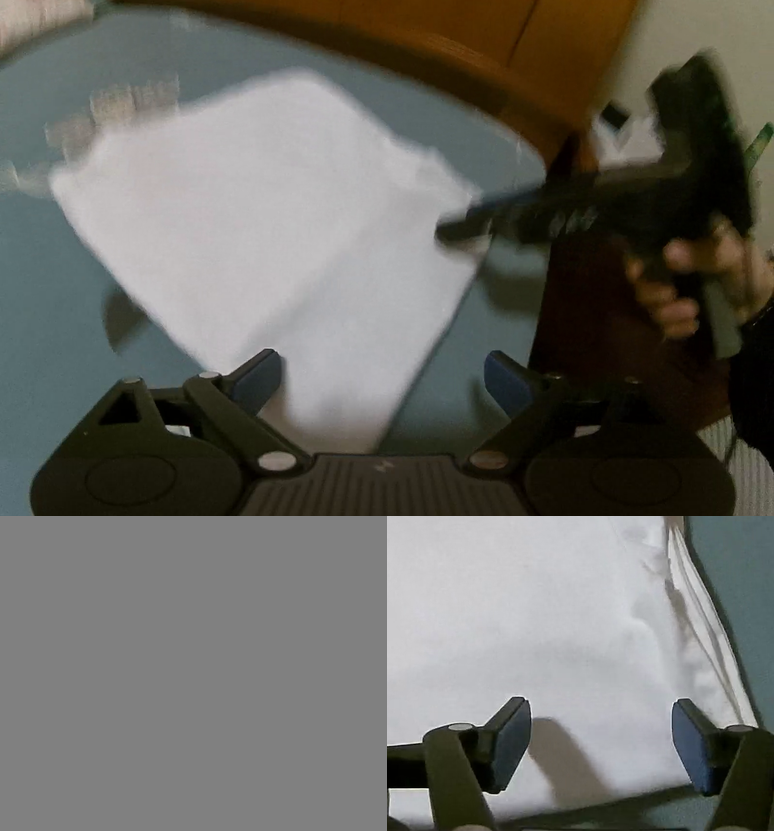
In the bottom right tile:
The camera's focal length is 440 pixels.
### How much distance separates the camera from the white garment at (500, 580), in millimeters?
About 202mm

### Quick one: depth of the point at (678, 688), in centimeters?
About 14.7cm

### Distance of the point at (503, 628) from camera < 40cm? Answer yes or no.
Yes

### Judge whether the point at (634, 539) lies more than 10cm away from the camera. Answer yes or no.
Yes

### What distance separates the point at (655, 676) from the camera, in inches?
About 6.0in

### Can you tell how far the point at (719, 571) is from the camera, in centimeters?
About 21.3cm

